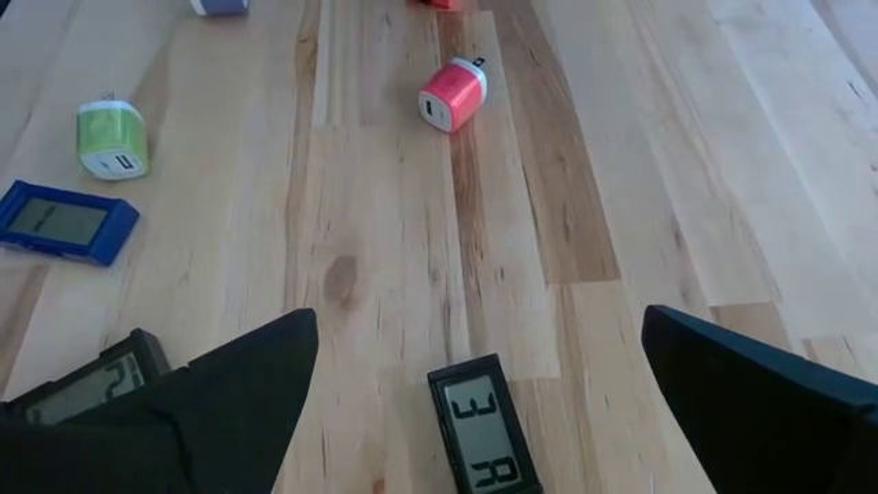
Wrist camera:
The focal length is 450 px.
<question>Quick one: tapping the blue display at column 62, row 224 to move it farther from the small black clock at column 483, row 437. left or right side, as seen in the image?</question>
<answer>right</answer>
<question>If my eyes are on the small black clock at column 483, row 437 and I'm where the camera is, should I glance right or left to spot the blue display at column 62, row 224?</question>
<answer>left</answer>
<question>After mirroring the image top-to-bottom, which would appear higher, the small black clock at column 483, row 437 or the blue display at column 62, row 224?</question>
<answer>the small black clock</answer>
